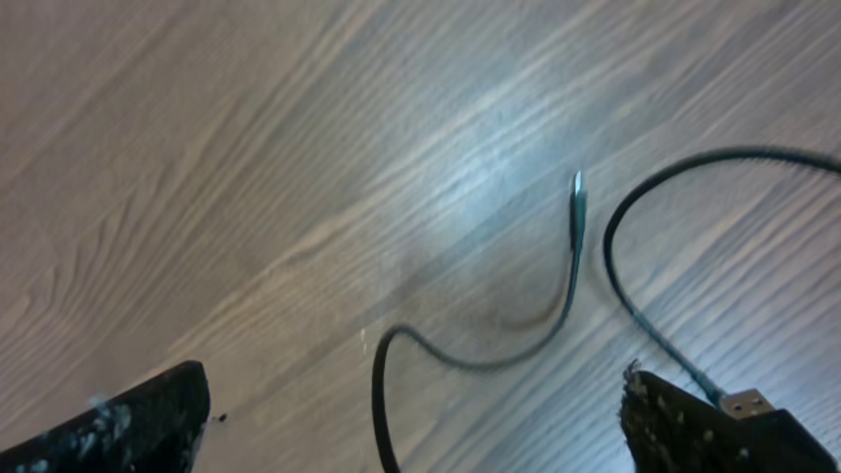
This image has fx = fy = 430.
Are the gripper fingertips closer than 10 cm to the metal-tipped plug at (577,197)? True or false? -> False.
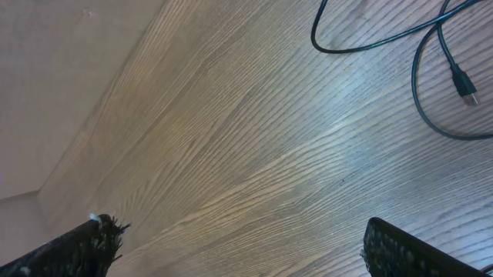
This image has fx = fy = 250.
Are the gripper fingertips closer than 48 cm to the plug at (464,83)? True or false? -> True.
